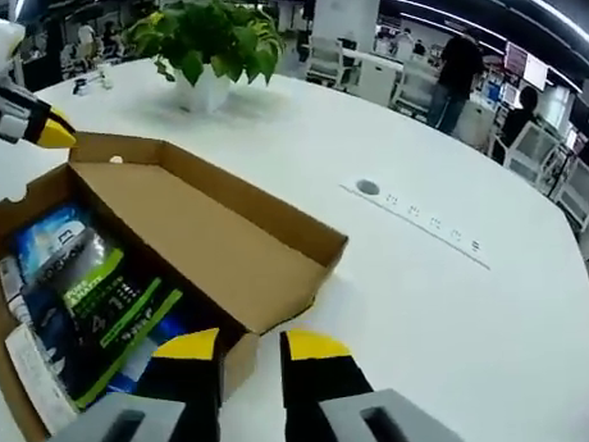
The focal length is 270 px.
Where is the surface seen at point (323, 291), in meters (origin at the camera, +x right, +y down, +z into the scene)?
(0.032, 0.074, 0.277)

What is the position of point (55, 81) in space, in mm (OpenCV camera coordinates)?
(-2385, -1463, 1666)

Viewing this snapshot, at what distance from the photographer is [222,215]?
0.30 m

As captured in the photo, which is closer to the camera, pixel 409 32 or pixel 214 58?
pixel 214 58

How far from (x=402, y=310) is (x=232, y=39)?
58.2cm

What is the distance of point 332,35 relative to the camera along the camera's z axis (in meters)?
4.40

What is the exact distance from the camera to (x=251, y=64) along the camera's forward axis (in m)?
0.54

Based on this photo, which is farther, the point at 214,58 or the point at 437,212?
the point at 214,58

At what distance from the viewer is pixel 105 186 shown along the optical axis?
22.4 centimetres

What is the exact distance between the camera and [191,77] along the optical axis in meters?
0.45

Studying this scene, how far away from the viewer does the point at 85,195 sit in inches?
9.03

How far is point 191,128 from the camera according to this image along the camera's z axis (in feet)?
1.72

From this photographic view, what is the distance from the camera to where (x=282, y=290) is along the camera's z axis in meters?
0.20

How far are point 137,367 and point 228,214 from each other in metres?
0.20

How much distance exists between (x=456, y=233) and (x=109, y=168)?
1.697ft

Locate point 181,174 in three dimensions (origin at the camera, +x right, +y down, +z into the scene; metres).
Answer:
(-0.157, -0.065, 0.350)

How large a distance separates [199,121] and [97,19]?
20.483 feet

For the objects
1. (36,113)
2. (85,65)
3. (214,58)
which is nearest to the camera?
(36,113)

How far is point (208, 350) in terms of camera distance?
85 millimetres

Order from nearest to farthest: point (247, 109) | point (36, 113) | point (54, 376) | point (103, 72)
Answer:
point (54, 376) → point (36, 113) → point (247, 109) → point (103, 72)

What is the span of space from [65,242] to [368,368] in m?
0.33

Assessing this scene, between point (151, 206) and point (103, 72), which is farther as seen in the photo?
point (103, 72)

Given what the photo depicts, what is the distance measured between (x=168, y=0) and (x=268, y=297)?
7010 millimetres
